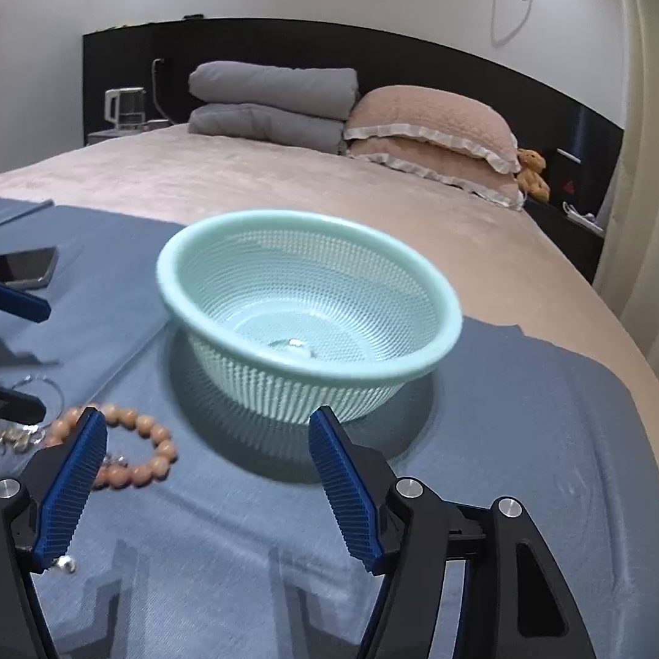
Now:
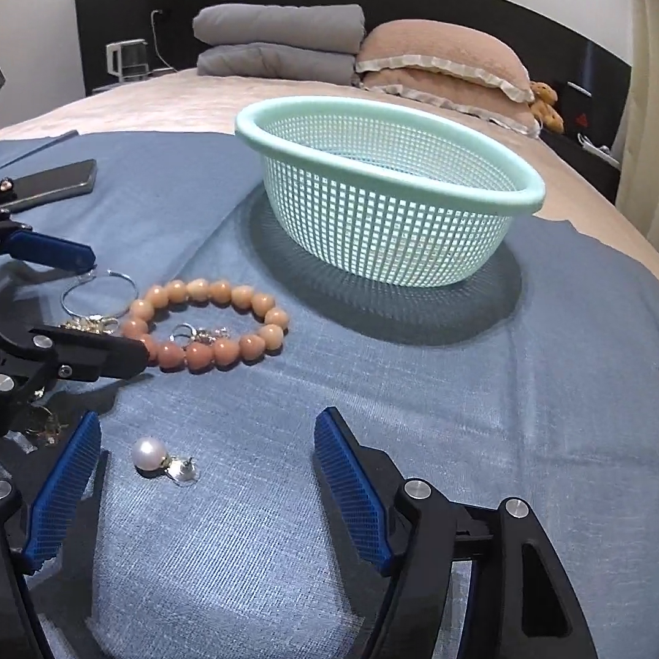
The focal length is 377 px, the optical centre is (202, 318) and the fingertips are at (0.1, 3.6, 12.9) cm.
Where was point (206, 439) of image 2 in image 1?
[88, 546]
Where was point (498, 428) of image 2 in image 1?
[344, 567]
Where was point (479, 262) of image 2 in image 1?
[374, 406]
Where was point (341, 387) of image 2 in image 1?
[207, 516]
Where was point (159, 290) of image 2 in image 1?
[76, 411]
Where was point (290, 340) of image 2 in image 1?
[177, 468]
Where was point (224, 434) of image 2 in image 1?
[101, 544]
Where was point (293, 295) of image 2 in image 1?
[190, 426]
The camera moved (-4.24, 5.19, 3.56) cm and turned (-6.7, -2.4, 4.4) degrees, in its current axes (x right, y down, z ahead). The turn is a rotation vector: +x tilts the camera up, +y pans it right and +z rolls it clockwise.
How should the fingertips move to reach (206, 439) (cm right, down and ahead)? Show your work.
In image 1: (88, 546)
Lens distortion: too large to triangulate
Depth ≈ 13.5 cm
Right of the camera ≈ 0.2 cm
Down from the camera ≈ 4.5 cm
From the fingertips = (right, down, depth) - fingertips = (0.2, 4.5, 13.5) - (0.1, 3.6, 12.9) = (0.1, 0.9, 0.6) cm
If I closed now, would that point be between the fingertips? yes
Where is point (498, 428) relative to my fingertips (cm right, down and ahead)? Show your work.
In image 1: (344, 567)
Lens distortion: too large to triangulate
Depth ≈ 12.2 cm
Right of the camera ≈ 13.0 cm
Down from the camera ≈ 4.8 cm
From the fingertips = (right, down, depth) - fingertips = (13.0, 4.8, 12.2) - (0.1, 3.6, 12.9) = (12.9, 1.2, -0.7) cm
If I closed now, would that point be between the fingertips? no
